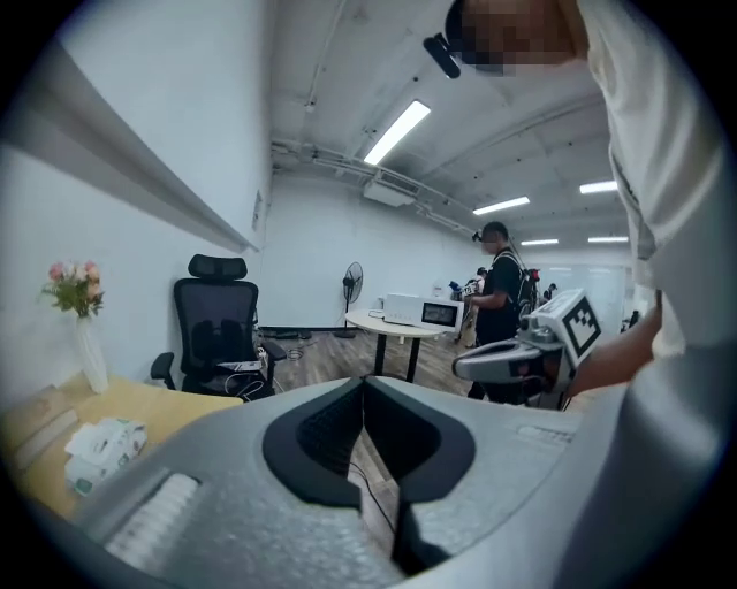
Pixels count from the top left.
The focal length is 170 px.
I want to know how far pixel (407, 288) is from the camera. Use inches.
162.7
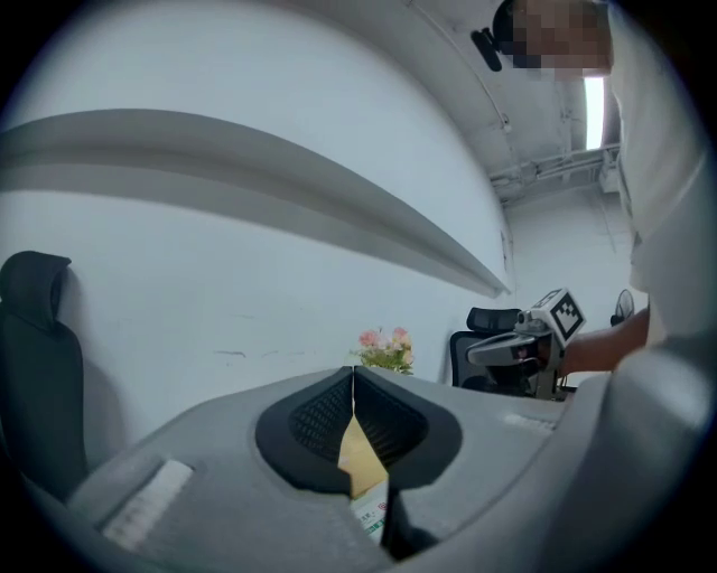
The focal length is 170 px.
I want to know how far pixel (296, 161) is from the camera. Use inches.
14.3
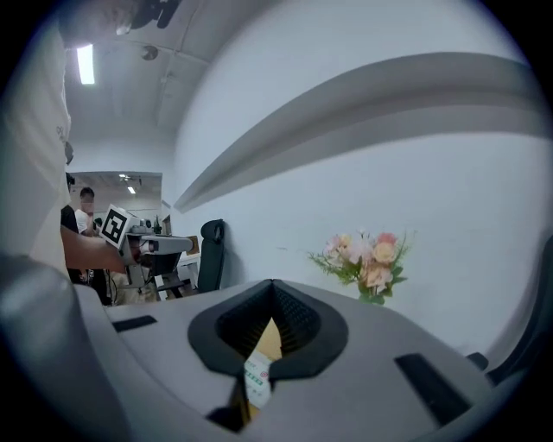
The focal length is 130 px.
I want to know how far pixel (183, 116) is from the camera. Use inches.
59.5
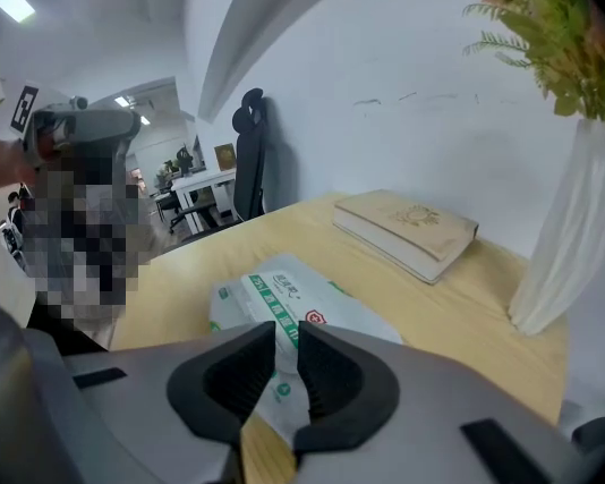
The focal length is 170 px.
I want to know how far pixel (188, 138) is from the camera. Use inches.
157.6
